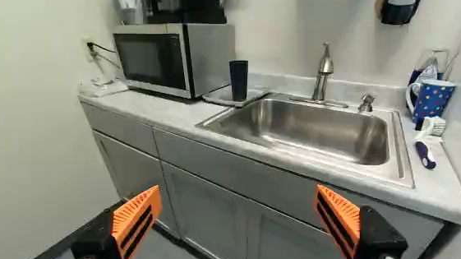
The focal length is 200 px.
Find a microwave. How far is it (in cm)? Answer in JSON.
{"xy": [180, 60], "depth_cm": 81.5}
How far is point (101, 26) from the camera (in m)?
1.04
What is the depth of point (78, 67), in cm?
101.6
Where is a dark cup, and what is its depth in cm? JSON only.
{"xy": [238, 66], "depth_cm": 87.4}
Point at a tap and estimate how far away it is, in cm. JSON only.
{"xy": [368, 99], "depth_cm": 78.9}
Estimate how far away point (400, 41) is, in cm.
74.9
